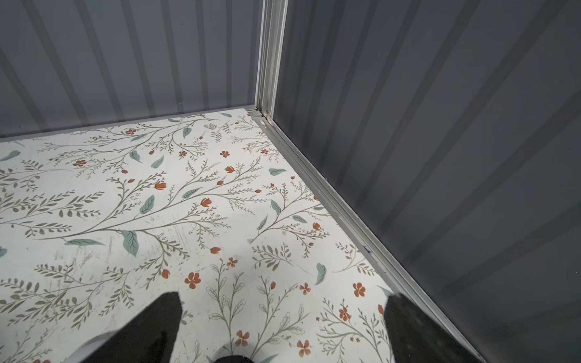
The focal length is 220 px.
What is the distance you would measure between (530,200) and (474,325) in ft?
0.55

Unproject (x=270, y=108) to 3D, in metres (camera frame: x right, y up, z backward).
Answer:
(-0.052, 0.173, -0.557)

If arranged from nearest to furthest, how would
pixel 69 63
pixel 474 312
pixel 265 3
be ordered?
pixel 474 312 → pixel 69 63 → pixel 265 3

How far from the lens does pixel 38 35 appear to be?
303 mm

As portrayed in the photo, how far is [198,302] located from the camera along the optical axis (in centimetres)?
23.2

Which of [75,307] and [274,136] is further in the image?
[274,136]

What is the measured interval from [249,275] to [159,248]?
0.11 m

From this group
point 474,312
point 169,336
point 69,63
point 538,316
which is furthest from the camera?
point 69,63

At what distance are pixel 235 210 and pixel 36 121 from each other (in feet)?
1.23

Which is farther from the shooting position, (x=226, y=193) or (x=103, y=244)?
(x=226, y=193)

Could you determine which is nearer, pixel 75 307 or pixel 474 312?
pixel 75 307

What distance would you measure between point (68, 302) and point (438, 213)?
1.383 ft

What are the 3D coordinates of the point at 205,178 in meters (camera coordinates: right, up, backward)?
(-0.138, 0.004, -0.349)

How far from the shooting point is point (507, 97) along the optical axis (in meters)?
0.21

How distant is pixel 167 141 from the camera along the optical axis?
392 mm

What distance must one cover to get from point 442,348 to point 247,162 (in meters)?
0.36

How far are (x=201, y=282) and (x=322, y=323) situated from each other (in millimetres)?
141

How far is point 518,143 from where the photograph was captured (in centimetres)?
21.3

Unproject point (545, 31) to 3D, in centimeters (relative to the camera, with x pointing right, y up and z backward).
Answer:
(21.0, 11.5, -18.4)

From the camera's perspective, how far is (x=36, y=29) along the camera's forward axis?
29.8cm

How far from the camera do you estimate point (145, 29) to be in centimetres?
36.1

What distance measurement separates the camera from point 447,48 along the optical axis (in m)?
0.24

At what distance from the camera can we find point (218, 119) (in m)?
0.47
